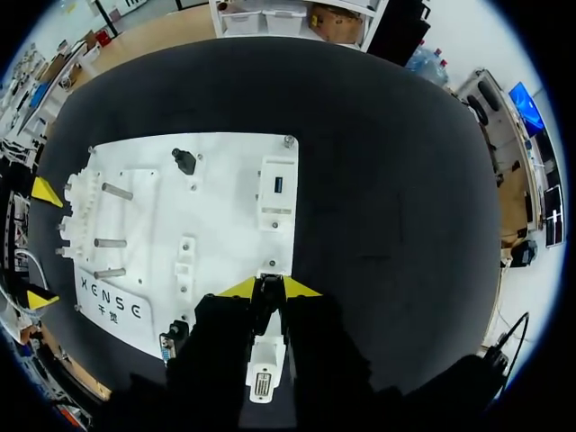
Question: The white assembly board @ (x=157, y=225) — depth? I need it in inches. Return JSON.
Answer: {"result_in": 6.1}

